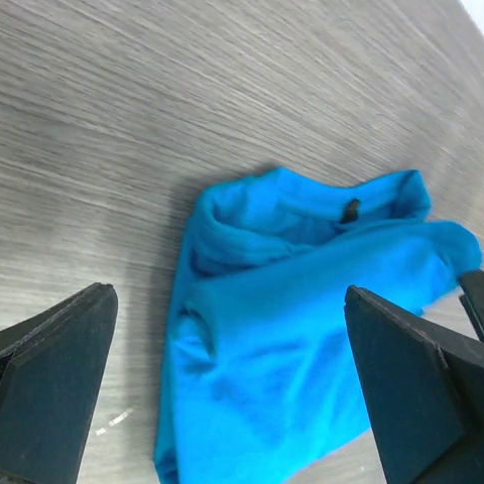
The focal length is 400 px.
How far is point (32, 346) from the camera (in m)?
0.088
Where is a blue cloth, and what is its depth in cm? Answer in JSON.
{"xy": [261, 390], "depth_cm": 21.6}
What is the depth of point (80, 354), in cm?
11.3
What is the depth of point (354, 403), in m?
0.274
